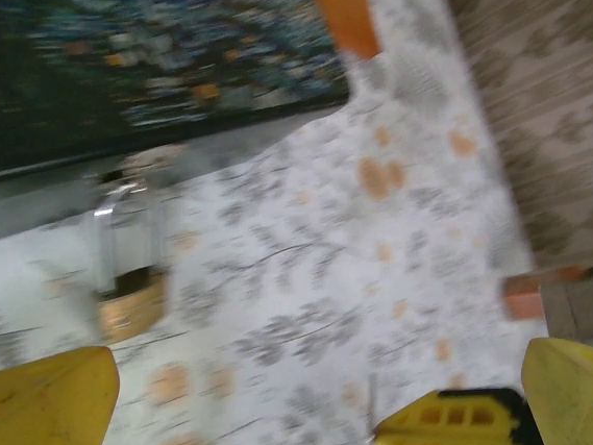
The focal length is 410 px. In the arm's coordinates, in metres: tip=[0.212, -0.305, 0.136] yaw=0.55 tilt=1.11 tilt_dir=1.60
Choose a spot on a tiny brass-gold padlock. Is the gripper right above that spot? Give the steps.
Tiny brass-gold padlock: at (131, 305)
Spot straight below the gripper: (117, 383)
Gap right in the picture ~ -0.008 m (as if seen from straight overhead; perspective puts the point's pixel right of the landing spot)
Gap up in the picture ~ 0.029 m
Picture right, in the arm's axes = (cos(yaw), sin(yaw)) = (cos(0.55), sin(0.55)) = (0.853, 0.523)
Picture up, in the arm's axes = (-sin(yaw), cos(yaw)) = (-0.523, 0.853)
Move = gap right * picture right + gap up * picture up = -0.008 * (0.853, 0.523) + 0.029 * (-0.523, 0.853) = (-0.022, 0.021) m
New position = tip + move = (0.212, -0.305) + (-0.022, 0.021) = (0.190, -0.284) m
Length of the move = sqrt((-0.022)**2 + 0.021**2) = 0.030 m
Lined up (within 0.02 m)? 0.030 >= 0.02, so no
